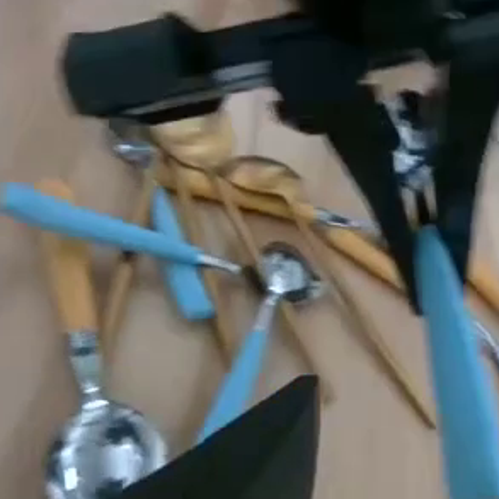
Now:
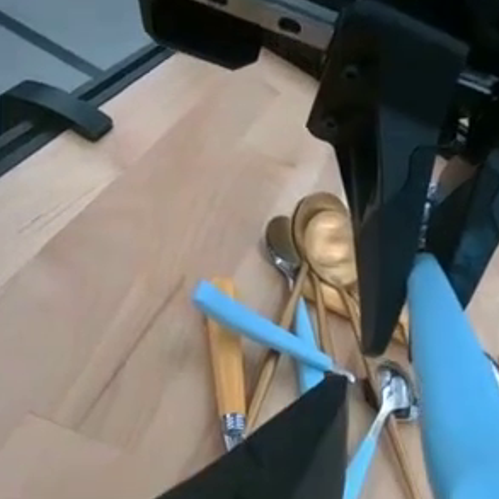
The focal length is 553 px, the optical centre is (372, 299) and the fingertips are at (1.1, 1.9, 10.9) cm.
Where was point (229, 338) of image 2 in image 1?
[70, 248]
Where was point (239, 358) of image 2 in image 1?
[84, 267]
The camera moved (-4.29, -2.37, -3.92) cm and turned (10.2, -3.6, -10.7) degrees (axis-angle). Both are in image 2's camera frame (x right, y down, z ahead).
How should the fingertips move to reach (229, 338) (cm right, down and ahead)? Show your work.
Match in image 1: (70, 248)
Lens distortion: small
Corrected for the turn = (70, 248) rotated by (-10.2, 3.6, 10.7) degrees = (121, 296)
Parallax in x = 121 - 229 = -108 px
Pixels from centre = 121 - 372 = -251 px
Depth = (focal length * move right - pixels from centre * move ahead) / parallax = (553 * (-4.29) - (-251) * (-3.92)) / (-108) = (-2372.37 - 983.92) / (-108) = -3356.29 / (-108) = 31.1 cm
Right of the camera = (x - centre x) * depth / focal length = (229 - 372) * 31.1 / 553 = -8.0 cm
Down from the camera = (y - centre y) * depth / focal length = (338 - 299) * 31.1 / 553 = 2.2 cm
Offset = (right, down, depth) - fingertips = (-8.0, 2.2, 31.1) - (1.1, 1.9, 10.9) = (-9.1, 0.3, 20.2) cm
Between the fingers? no
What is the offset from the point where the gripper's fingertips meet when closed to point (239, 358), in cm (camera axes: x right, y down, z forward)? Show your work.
Match in image 1: (84, 267)
Lens distortion: small
Corrected for the turn = (84, 267) rotated by (-10.2, 3.6, 10.7) degrees = (129, 316)
Parallax in x = 129 - 239 = -110 px
Pixels from centre = 129 - 372 = -243 px
Depth = (focal length * move right - pixels from centre * move ahead) / parallax = (553 * (-4.29) - (-243) * (-3.92)) / (-110) = (-2372.37 - 952.56) / (-110) = -3324.93 / (-110) = 30.2 cm
Right of the camera = (x - centre x) * depth / focal length = (239 - 372) * 30.2 / 553 = -7.3 cm
Down from the camera = (y - centre y) * depth / focal length = (358 - 299) * 30.2 / 553 = 3.2 cm
Offset = (right, down, depth) - fingertips = (-7.3, 3.2, 30.2) - (1.1, 1.9, 10.9) = (-8.4, 1.3, 19.3) cm
Between the fingers? no
